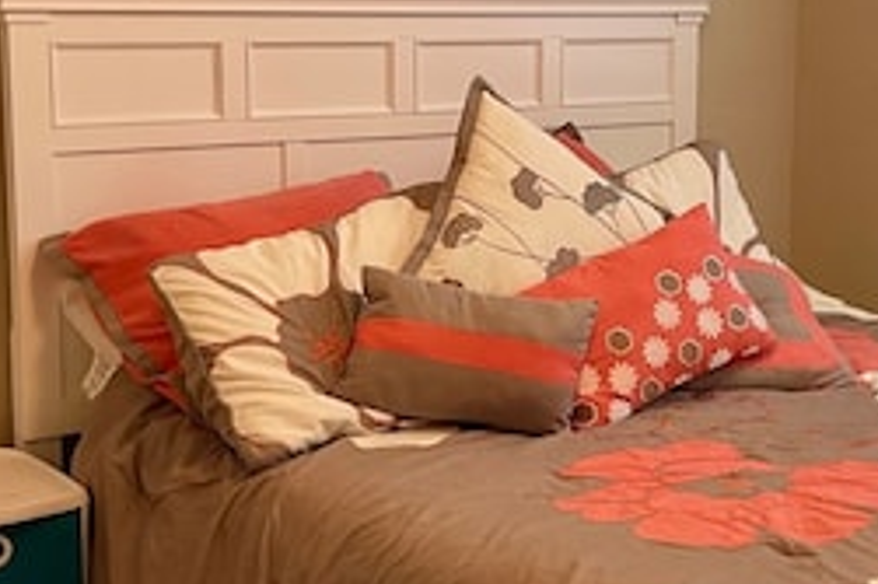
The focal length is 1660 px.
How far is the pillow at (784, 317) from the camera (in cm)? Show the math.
Opposite edges: (715, 373), (850, 373)
True size ≈ 23.6 cm
Size in pixels = 850 - 715 = 135 px
Depth = focal length * true size / size in pixels = 1660 * 23.6 / 135 = 290.2 cm
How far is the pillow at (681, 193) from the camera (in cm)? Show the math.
Opposite edges: (620, 171), (774, 255)
True size ≈ 34.3 cm
Size in pixels = sqrt((774 - 620)^2 + (255 - 171)^2) = 175 px
Depth = focal length * true size / size in pixels = 1660 * 34.3 / 175 = 325.4 cm
